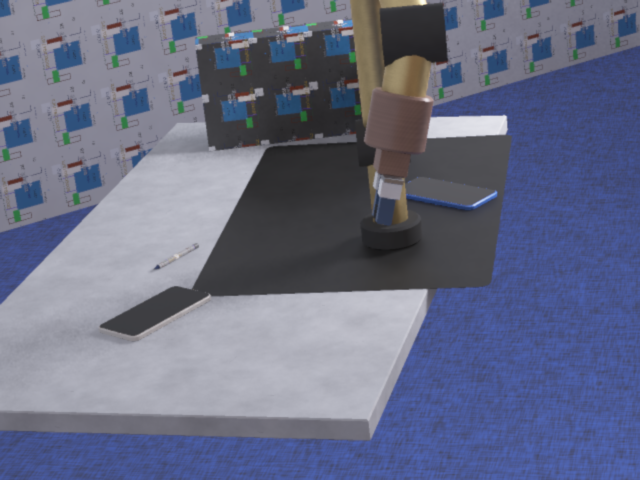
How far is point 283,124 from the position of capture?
3089mm

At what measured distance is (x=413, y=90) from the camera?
6.734 feet

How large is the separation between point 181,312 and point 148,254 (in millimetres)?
260

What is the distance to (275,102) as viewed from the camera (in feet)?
10.08

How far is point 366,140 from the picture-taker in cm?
207.6

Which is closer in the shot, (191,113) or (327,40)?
(327,40)

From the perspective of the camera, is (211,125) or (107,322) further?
(211,125)

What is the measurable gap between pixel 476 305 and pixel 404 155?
2592 mm

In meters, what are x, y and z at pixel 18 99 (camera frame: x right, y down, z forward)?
(-0.944, -0.440, 5.438)

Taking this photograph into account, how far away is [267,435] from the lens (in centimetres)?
212.8

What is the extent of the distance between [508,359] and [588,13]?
101.77 inches

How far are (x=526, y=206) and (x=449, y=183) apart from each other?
2.50 m

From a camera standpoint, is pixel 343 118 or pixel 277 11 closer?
pixel 343 118

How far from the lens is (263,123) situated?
3.08 metres

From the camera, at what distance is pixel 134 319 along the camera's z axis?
241.7 cm

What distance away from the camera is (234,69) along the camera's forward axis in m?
3.05

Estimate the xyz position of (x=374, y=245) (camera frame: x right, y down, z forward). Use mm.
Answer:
(81, 8, 2578)
